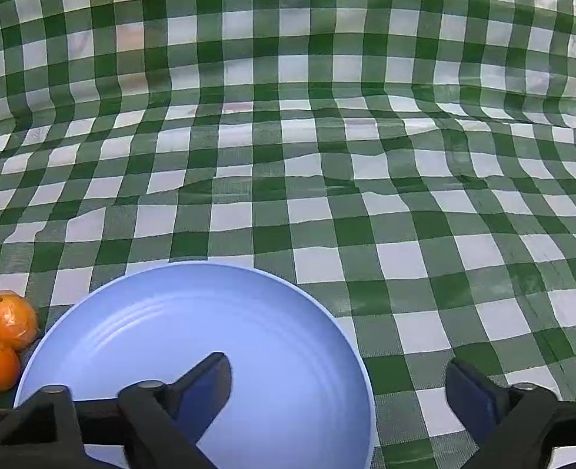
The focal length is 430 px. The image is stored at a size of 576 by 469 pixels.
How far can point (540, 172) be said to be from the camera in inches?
15.49

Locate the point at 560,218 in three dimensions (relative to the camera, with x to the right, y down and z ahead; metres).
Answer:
(0.244, -0.017, 0.343)

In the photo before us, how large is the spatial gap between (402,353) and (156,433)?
211mm

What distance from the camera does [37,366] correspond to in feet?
0.702

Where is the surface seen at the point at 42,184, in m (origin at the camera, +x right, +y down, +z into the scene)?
(-0.243, -0.051, 0.385)

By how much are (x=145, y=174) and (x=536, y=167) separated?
0.386m

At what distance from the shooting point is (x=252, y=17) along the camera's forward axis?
17.17 inches

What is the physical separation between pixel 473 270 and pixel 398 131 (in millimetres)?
178

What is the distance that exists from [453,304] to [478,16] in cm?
35.6

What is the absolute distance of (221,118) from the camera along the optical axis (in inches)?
17.48

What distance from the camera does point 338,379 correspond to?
231 millimetres

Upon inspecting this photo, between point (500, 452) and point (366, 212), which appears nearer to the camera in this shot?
point (500, 452)

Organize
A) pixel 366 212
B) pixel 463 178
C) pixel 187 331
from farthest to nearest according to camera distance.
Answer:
1. pixel 463 178
2. pixel 366 212
3. pixel 187 331

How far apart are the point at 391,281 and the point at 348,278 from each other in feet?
0.098

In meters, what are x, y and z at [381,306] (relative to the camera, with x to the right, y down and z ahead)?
(0.061, 0.047, 0.282)

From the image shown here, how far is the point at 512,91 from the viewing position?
18.83 inches

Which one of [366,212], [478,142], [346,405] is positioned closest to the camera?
[346,405]

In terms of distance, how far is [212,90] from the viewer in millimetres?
480

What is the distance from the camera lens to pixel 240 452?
20.8 centimetres

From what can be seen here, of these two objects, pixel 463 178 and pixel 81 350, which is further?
pixel 463 178

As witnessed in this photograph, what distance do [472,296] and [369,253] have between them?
0.080m

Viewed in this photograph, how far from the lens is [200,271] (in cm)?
27.4

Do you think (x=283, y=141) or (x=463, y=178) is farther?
(x=283, y=141)
